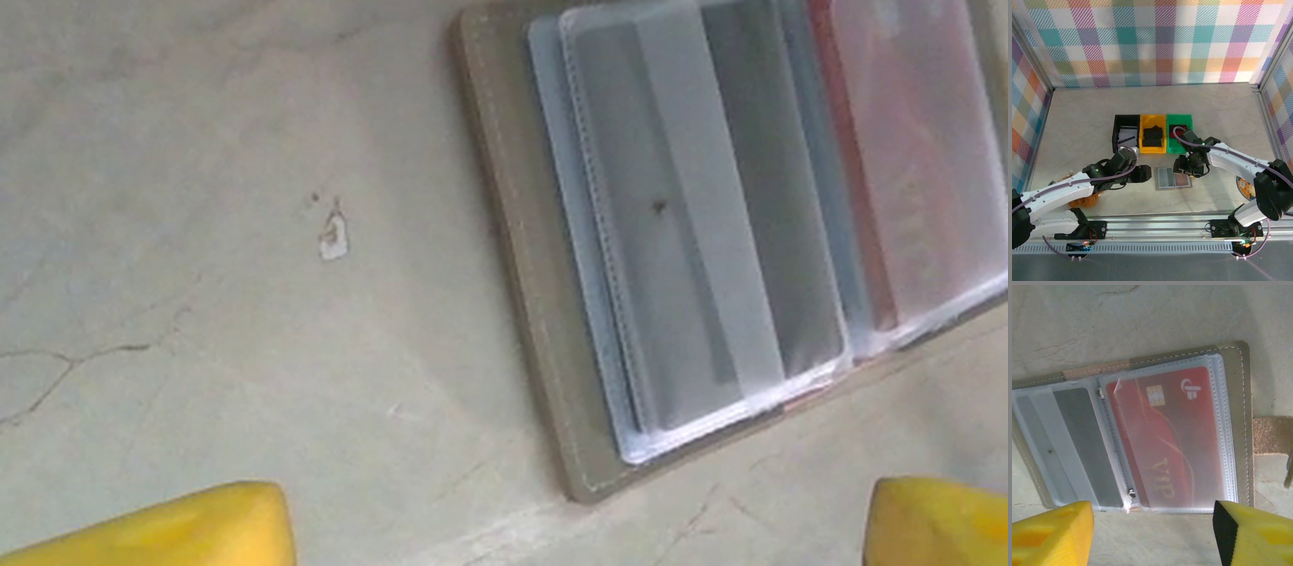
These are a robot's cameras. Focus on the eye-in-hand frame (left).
Please estimate how far the holder near (748, 200) lies ahead of the gripper tips along its pointing axis. Give it in mm. Roughly is fine. Spell it out.
one hundred twenty-seven millimetres

how far sideways is the holder near (748, 200) from the tool tip
Give it in mm. Roughly is fine. Spell it out.
thirty-nine millimetres to the right

